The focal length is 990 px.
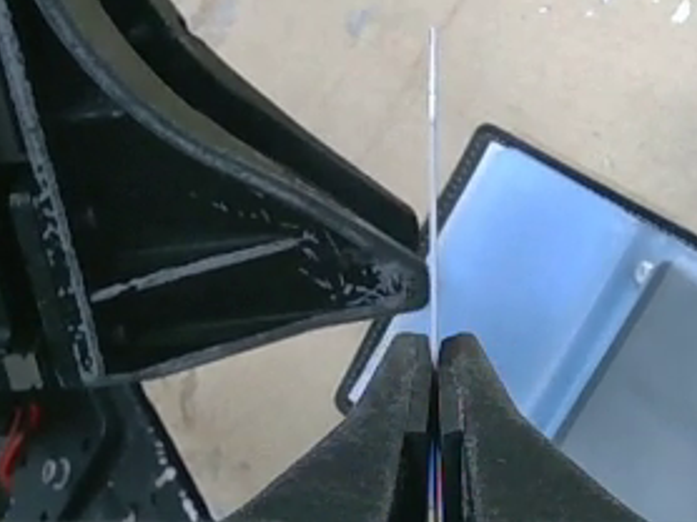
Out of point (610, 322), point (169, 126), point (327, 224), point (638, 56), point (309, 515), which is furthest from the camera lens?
point (638, 56)

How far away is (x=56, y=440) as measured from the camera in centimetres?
45.8

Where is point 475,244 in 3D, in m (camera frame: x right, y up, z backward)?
(0.038, 0.005, -0.291)

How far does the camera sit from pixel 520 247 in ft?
0.907

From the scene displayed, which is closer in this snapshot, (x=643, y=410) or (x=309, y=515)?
(x=309, y=515)

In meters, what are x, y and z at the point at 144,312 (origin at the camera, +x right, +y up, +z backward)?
(-0.046, -0.012, -0.228)

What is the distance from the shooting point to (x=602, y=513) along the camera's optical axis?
7.8 cm

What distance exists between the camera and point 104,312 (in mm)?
220

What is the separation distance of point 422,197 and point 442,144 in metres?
0.019

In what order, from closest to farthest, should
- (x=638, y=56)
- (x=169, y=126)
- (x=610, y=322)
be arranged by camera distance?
(x=169, y=126)
(x=610, y=322)
(x=638, y=56)

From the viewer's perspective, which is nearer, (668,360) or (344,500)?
(344,500)

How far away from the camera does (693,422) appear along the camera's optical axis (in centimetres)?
22.1

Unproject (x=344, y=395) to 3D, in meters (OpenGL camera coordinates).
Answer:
(-0.001, -0.044, -0.325)

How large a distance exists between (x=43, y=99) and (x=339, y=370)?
165 mm

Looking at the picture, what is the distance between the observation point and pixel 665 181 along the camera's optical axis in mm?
256

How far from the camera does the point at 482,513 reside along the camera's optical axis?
81 mm

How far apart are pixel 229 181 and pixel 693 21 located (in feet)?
0.453

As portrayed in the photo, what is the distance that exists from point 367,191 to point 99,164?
0.071 metres

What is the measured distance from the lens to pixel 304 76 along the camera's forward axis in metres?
0.405

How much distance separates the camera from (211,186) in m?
0.218

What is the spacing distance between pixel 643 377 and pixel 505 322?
4.9 cm

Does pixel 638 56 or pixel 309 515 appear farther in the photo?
pixel 638 56

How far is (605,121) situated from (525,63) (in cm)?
4.3
